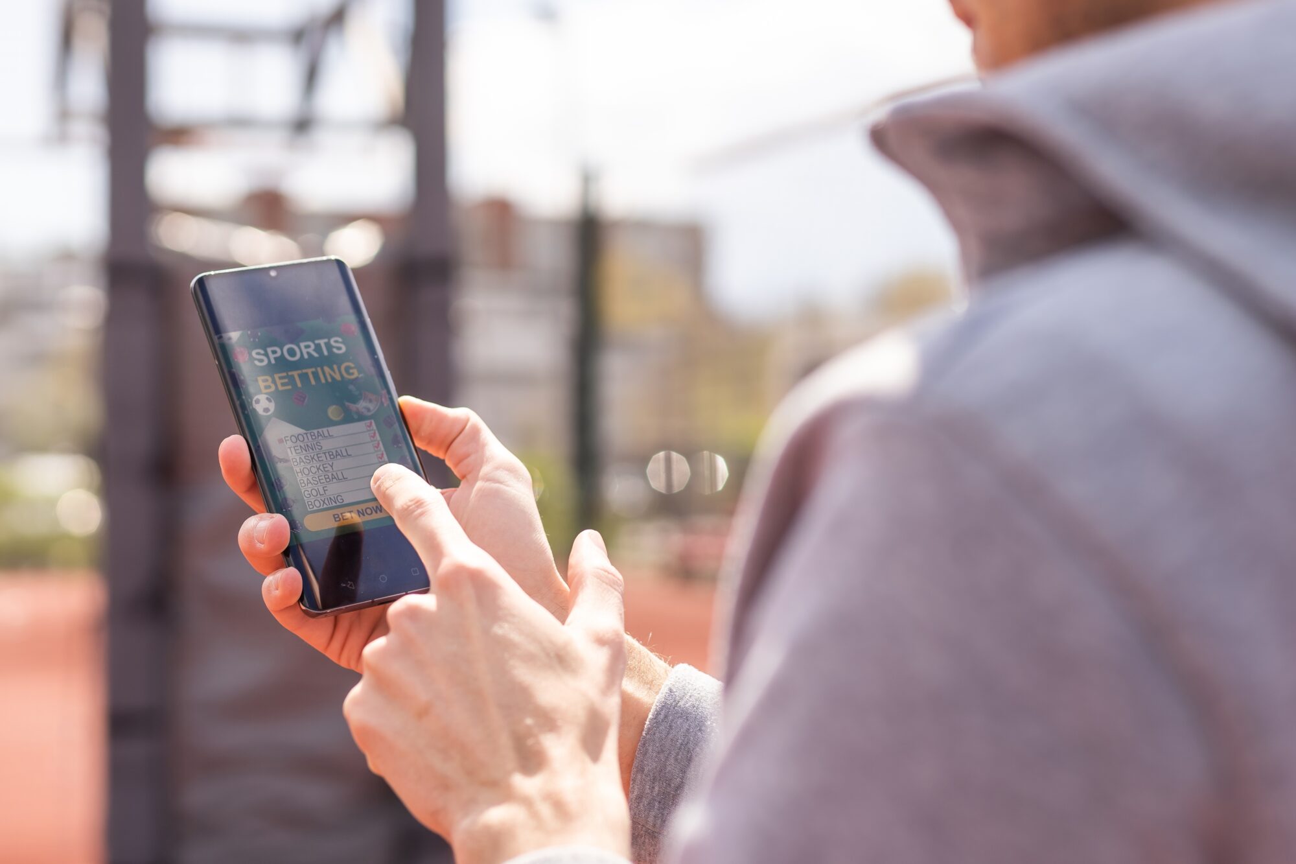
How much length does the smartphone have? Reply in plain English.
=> Along its longest axis, the smartphone measures 5.9 in.
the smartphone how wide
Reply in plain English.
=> Side to side, the width of the smartphone is about 2.6 in.
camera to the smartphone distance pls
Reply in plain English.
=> Measured from the camera, the smartphone is 30.0 in away.
